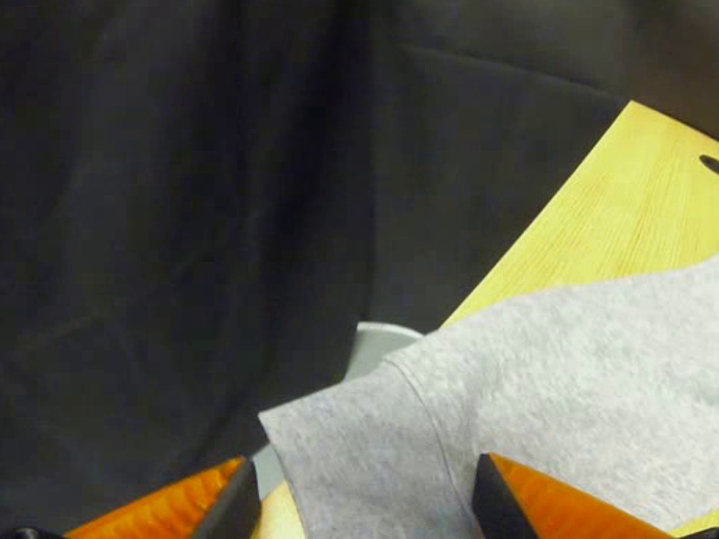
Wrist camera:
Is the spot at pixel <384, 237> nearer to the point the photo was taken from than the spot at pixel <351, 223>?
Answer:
no
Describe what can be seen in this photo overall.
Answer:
A light grey piece of fabric with a seam lies across a yellow wooden surface. Two orange and black gripper fingers reach in from the bottom edge. Dark cloth fills much of the background, and part of a pale grey object shows behind the fabric.
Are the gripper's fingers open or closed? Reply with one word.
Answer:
Open
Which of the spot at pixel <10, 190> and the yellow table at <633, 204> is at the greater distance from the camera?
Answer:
the yellow table at <633, 204>
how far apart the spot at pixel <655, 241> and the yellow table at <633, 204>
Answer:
~2.0 inches
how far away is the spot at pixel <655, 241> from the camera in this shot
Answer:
~11.0 inches
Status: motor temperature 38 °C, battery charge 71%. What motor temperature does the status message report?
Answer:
38 °C
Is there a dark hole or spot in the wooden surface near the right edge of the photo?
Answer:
Yes, there is.
